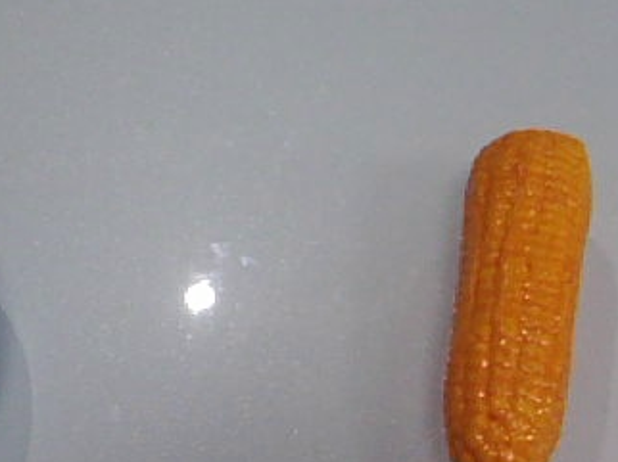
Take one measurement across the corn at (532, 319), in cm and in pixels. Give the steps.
Actual size ≈ 3.9 cm
Opposite edges: (454, 311), (576, 324)
Apparent size = √((576 − 454)² + (324 − 311)²) = 123 px
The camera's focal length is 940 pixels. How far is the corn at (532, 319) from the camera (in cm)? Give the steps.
Distance from the camera = focal length × actual size ÷ apparent size = 940 × 3.9 ÷ 123 = 29.8 cm
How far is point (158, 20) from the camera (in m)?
0.429
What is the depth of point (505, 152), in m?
0.331
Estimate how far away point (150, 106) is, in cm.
40.4
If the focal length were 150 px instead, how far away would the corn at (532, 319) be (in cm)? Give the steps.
Distance from the camera = focal length × actual size ÷ apparent size = 150 × 3.9 ÷ 123 = 4.8 cm
